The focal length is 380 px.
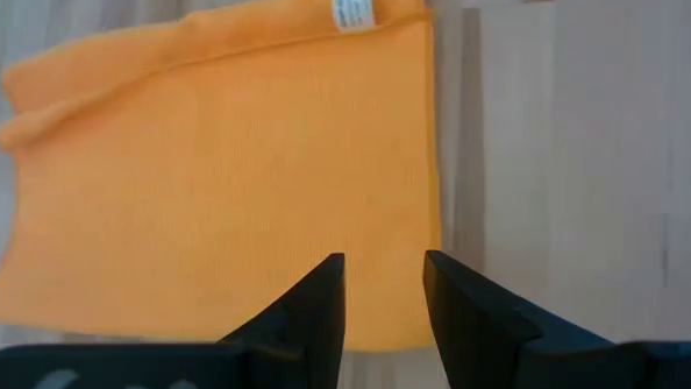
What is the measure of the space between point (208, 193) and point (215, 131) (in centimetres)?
4.0

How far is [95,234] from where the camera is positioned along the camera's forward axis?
257 millimetres

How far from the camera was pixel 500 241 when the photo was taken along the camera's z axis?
7.17 inches

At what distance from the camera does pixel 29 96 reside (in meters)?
0.274

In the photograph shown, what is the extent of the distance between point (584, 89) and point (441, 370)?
153mm

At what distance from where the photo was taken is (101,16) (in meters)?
0.281

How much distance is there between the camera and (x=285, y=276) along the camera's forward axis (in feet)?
0.693

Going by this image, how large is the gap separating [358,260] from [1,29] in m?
0.356

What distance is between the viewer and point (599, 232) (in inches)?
6.69

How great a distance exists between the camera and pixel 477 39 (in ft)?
0.648

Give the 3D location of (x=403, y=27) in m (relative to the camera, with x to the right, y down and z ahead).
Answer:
(0.032, -0.092, 0.209)

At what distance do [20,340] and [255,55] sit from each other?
26.3cm

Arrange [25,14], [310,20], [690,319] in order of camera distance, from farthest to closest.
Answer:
[25,14]
[310,20]
[690,319]

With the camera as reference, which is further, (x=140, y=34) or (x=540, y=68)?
(x=140, y=34)

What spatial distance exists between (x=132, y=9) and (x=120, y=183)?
0.415 feet

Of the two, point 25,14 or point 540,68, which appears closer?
point 540,68

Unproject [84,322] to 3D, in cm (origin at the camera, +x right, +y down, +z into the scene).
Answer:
(-17.7, 8.6, 25.1)

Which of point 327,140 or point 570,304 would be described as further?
point 327,140

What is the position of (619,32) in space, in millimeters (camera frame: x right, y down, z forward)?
(130, -77, 178)

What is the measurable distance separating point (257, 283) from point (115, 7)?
23.1 centimetres

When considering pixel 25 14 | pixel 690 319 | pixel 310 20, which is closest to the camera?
pixel 690 319

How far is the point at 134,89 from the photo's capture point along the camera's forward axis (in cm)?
26.2

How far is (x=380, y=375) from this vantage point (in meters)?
0.191
